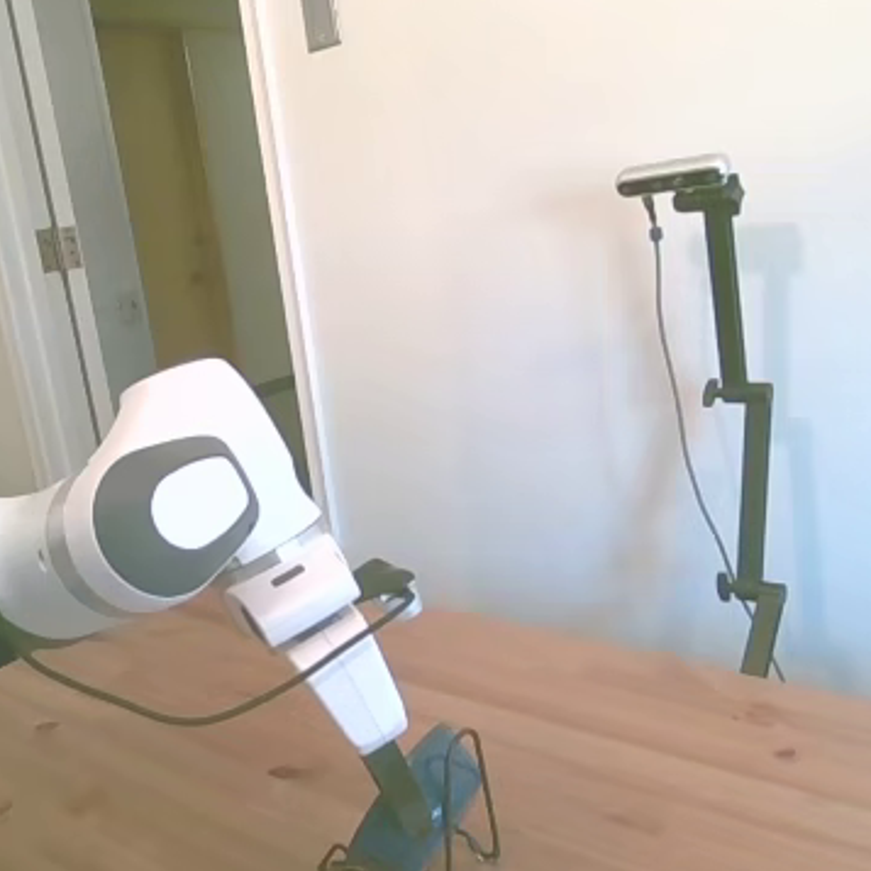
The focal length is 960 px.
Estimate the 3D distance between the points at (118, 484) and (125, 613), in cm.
7.9
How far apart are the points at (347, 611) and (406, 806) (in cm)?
15.3
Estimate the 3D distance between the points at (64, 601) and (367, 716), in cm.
18.5
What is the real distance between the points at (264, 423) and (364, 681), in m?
0.175
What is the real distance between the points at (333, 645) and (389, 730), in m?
0.060
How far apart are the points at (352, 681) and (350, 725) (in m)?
0.025
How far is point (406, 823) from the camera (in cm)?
63.0
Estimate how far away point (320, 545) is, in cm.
60.9
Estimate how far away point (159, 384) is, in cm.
58.4
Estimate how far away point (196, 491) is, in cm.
53.8
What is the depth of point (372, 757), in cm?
61.4
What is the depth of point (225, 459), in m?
0.561
